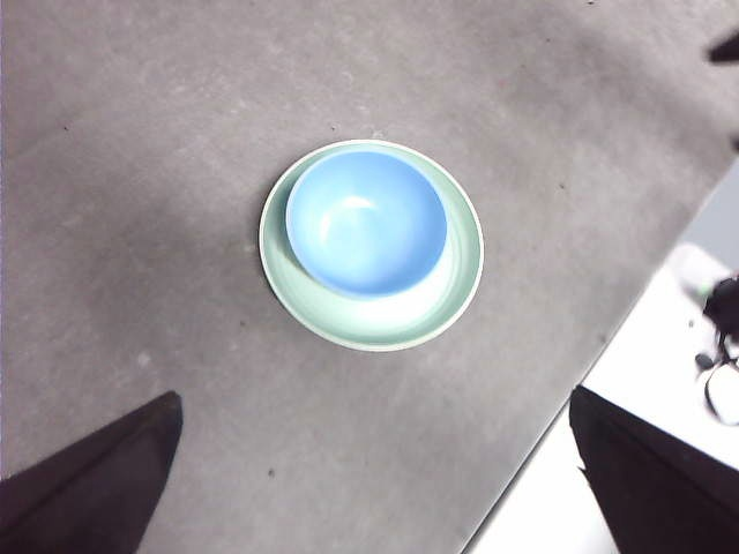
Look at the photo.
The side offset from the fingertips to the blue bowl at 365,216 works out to 1.3 cm left.
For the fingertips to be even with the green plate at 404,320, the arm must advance 32.0 cm.
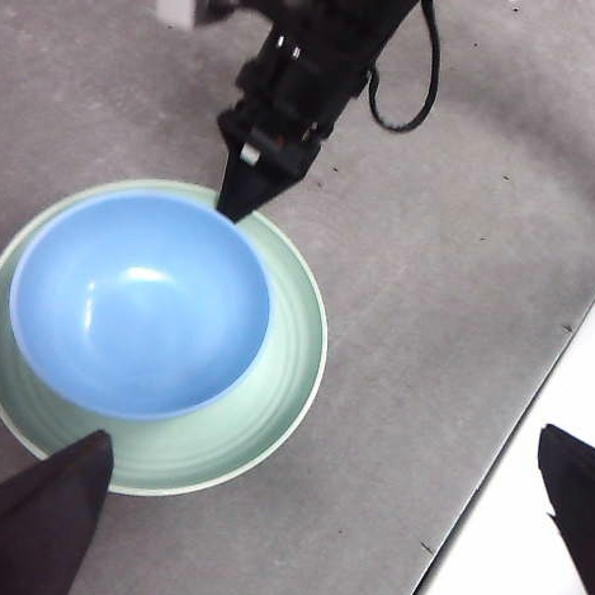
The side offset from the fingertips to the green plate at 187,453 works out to 9.3 cm left.
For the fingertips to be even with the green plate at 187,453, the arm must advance 21.6 cm.
